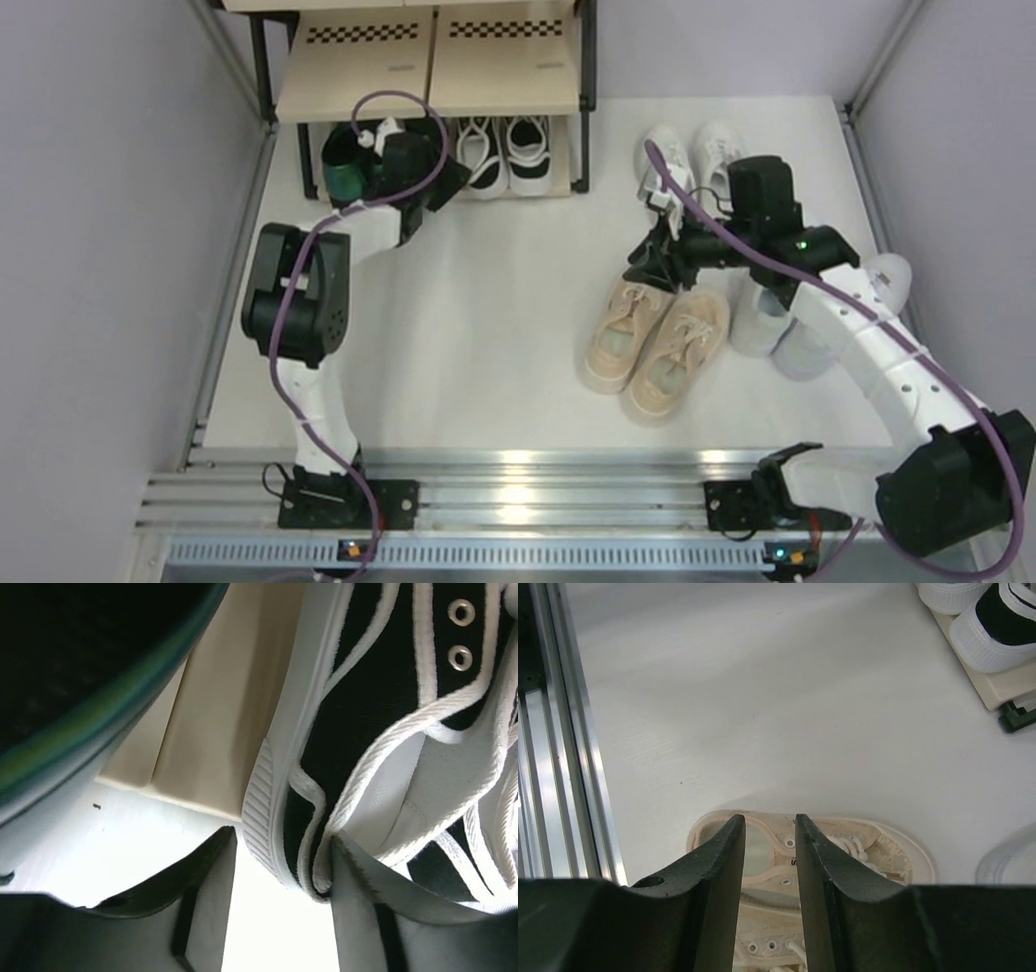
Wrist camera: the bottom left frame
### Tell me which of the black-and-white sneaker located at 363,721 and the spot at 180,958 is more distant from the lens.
The black-and-white sneaker located at 363,721.

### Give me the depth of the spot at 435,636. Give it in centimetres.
11.7 cm.

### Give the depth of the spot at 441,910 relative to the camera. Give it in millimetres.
63 mm.

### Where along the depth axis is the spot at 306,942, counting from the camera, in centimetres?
24.8 cm.

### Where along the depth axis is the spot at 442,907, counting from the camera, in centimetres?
6.6 cm.

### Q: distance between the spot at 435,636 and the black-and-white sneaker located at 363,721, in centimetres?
3.6 cm.

